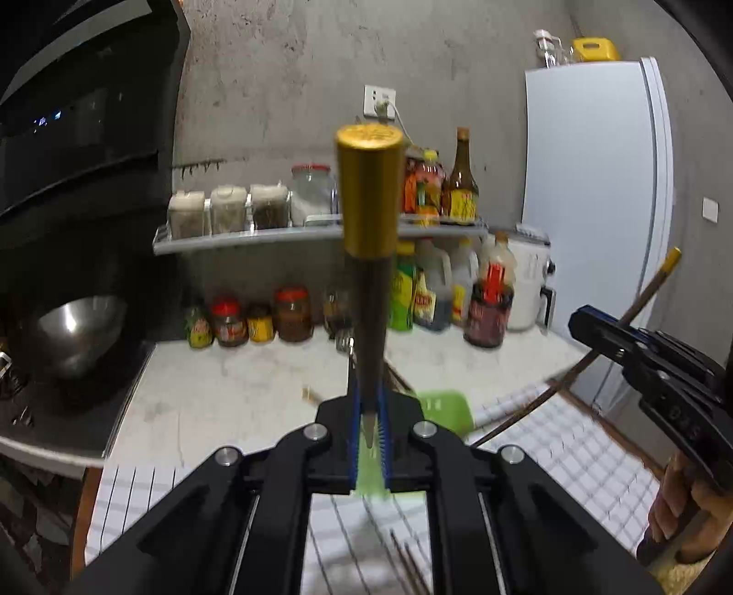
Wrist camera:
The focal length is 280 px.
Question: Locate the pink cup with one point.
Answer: Not in view.

Question: Where along the depth axis is pixel (399, 122), counting from the camera? Measure in millimeters. A rough figure will do. Spell it out.
Answer: Six hundred twenty-seven millimetres.

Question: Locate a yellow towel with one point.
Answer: Not in frame.

